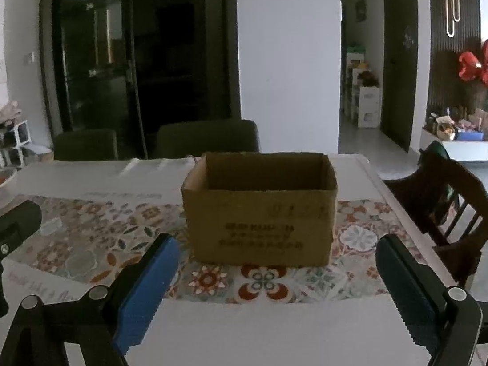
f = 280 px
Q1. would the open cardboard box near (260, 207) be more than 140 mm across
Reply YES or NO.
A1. YES

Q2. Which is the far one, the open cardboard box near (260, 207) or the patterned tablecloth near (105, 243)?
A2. patterned tablecloth

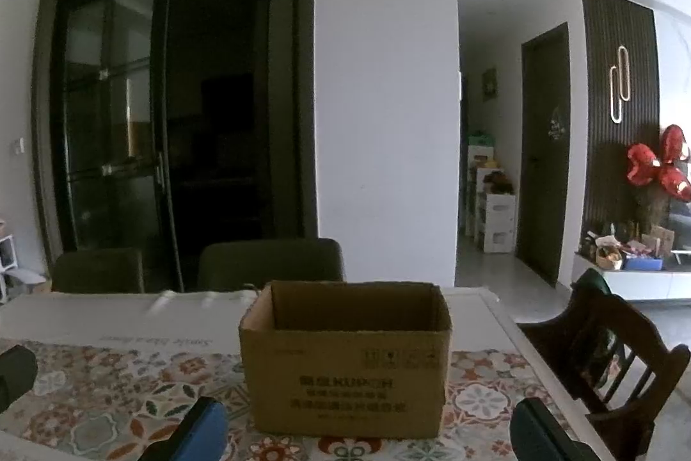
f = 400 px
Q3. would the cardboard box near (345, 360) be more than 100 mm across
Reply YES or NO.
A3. YES

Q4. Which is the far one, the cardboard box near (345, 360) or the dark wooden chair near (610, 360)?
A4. dark wooden chair

